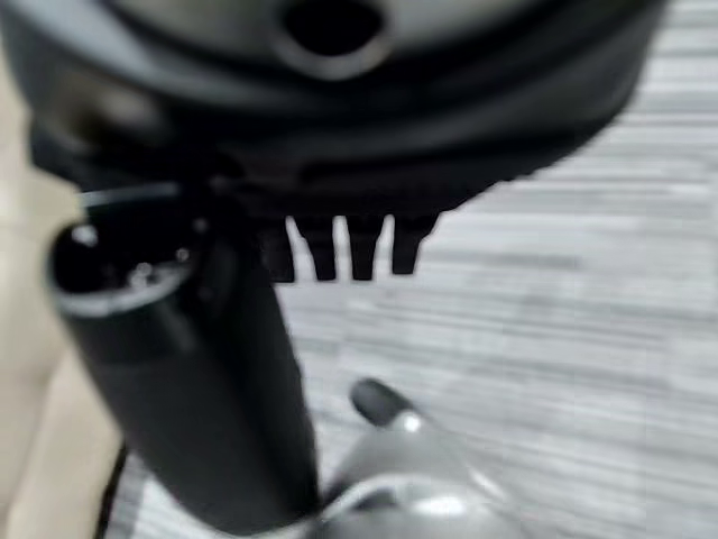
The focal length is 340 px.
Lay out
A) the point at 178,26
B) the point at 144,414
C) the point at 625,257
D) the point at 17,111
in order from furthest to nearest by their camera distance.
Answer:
the point at 625,257
the point at 17,111
the point at 144,414
the point at 178,26

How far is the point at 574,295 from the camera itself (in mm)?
556

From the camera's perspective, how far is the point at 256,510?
8.4 cm

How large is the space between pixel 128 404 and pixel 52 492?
691mm

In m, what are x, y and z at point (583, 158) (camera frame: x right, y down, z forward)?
(0.402, -0.217, 0.605)

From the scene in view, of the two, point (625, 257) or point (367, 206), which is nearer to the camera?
point (367, 206)

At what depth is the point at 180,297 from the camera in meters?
0.06

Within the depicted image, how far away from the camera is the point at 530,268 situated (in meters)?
0.59

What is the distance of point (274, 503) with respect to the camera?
85 millimetres

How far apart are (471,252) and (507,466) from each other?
0.36 metres

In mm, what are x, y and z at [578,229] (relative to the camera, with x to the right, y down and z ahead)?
(375, -87, 580)

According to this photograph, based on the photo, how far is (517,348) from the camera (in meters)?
0.56

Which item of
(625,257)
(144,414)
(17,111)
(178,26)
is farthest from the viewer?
(625,257)

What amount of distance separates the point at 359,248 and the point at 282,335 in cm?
8.2

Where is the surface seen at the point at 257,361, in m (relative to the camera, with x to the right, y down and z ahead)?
(-0.021, 0.016, 0.070)

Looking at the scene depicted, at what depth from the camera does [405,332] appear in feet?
2.05

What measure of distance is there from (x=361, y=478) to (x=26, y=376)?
59.0 cm

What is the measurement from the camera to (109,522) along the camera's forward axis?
1.997ft

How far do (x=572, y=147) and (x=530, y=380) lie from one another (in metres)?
0.57

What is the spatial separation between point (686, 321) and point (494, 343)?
0.27 metres

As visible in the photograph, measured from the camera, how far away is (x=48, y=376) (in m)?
0.50

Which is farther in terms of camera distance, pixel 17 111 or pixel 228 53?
pixel 17 111
